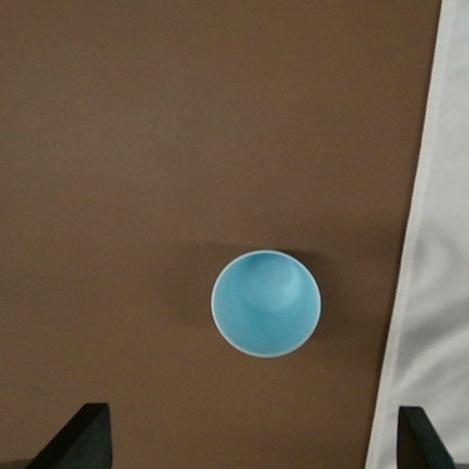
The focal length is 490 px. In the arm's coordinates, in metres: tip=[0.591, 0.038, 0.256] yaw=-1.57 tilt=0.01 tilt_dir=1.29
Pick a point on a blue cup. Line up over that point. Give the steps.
Blue cup: at (264, 299)
Going straight down, the gripper lands at: (276, 296)
Gap right in the picture ≈ -0.011 m
Gap up in the picture ≈ -0.003 m
Picture right, in the arm's axes = (cos(yaw), sin(yaw)) = (cos(-1.57), sin(-1.57)) = (0.001, -1.000)
Picture up, in the arm's axes = (-sin(yaw), cos(yaw)) = (1.000, 0.001)
Move = gap right × picture right + gap up × picture up = -0.011 × (0.001, -1.000) + (-0.003) × (1.000, 0.001) = (-0.003, 0.011) m
Goal = tip + move = (0.591, 0.038) + (-0.003, 0.011) = (0.588, 0.049) m
Length of the move = √((-0.003)² + 0.011²) = 0.011 m
Lined up before the move (within 0.02 m)? 0.011 < 0.02, so yes
